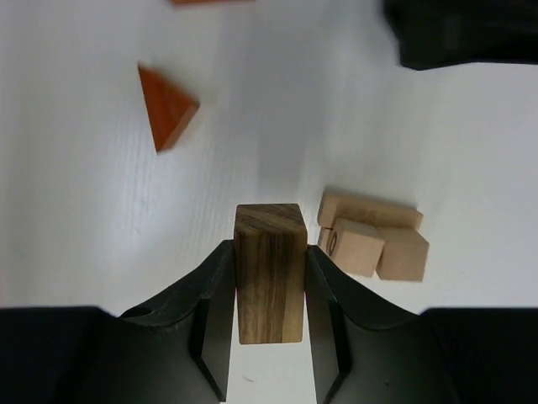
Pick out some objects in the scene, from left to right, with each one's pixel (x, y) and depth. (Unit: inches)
orange triangular block: [170, 109]; 8.6 in
black plastic object: [429, 34]; 5.1 in

